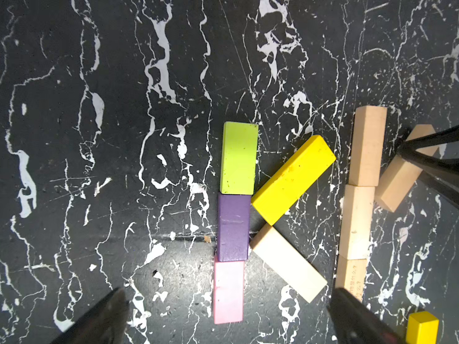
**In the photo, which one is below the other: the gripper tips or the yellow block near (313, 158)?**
the gripper tips

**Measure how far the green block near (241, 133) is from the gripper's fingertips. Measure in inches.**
5.1 inches

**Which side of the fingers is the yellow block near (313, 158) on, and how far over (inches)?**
right by 3.1 inches

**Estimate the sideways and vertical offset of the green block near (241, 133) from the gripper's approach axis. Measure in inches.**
right by 0.3 inches / up by 1.6 inches

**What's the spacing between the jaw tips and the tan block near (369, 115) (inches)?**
8.3 inches

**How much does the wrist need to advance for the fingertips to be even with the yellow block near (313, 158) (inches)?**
5.0 inches

